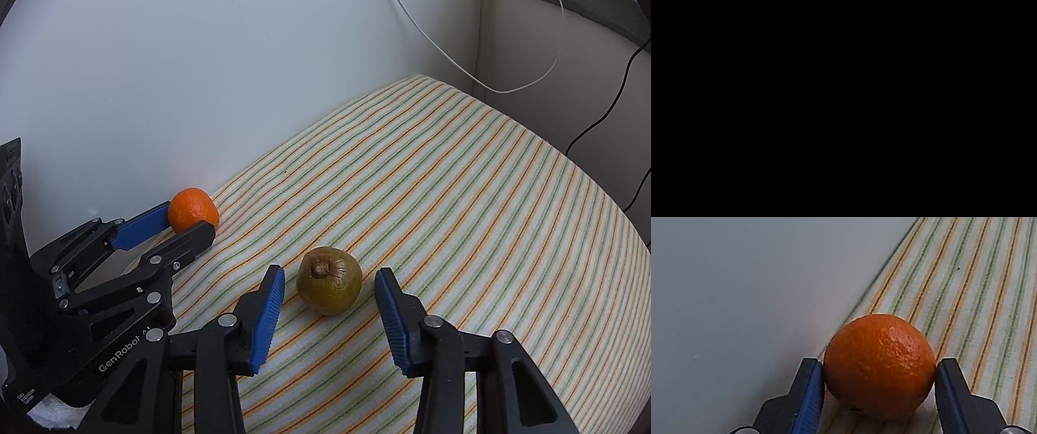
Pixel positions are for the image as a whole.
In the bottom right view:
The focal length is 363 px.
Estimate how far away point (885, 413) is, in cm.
11.2
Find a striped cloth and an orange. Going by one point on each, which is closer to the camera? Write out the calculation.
Striped cloth: pixel (1033, 249), depth ≈ 18.7 cm
Orange: pixel (879, 375), depth ≈ 10.8 cm
Comparison: 10.8 < 18.7
Closer: orange
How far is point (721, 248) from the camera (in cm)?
7.7
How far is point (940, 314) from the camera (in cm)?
15.9
